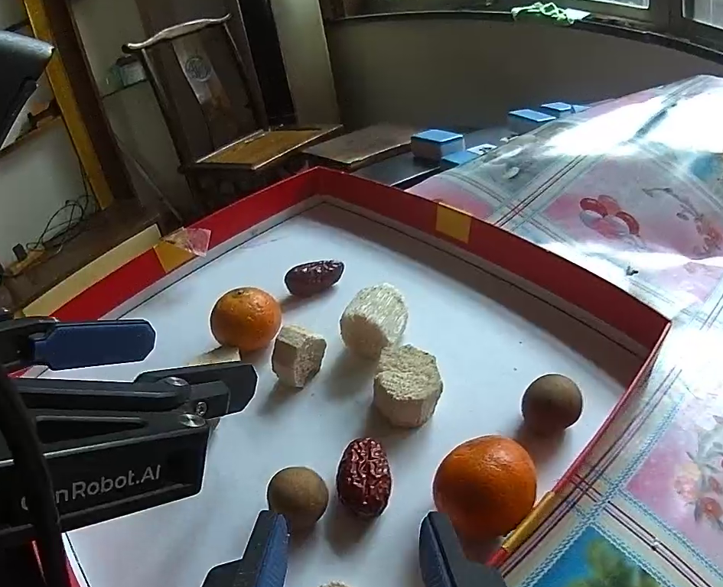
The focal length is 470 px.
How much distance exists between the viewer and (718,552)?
12.1 cm

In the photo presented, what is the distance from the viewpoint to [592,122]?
0.38 metres

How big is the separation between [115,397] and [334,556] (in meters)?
0.10

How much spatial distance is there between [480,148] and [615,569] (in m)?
0.36

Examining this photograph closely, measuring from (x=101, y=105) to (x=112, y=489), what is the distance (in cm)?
195.2

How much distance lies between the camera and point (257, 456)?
0.18 meters

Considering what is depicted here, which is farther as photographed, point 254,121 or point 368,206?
point 254,121

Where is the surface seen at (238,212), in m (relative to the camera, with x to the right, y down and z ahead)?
(-0.083, -0.058, 0.316)

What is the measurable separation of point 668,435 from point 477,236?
0.15 meters

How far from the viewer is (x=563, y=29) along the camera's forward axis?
1.16 meters

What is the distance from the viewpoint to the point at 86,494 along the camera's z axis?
0.238 feet

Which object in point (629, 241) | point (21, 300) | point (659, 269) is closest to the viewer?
point (659, 269)

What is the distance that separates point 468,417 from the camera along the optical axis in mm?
185

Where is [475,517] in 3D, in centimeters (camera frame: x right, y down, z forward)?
(3.6, 6.7, 12.9)

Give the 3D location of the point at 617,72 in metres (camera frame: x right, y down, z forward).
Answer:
(0.708, -0.675, 1.104)

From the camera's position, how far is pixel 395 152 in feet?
4.43

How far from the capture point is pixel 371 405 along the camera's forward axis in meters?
0.19

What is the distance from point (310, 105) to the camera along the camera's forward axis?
6.013ft

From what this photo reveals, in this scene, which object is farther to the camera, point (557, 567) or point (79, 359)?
point (79, 359)

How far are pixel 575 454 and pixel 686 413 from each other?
0.224 feet

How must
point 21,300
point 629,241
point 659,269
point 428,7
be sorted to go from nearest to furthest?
point 659,269 → point 629,241 → point 21,300 → point 428,7

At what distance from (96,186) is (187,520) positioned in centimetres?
196.8

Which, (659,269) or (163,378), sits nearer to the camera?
(163,378)
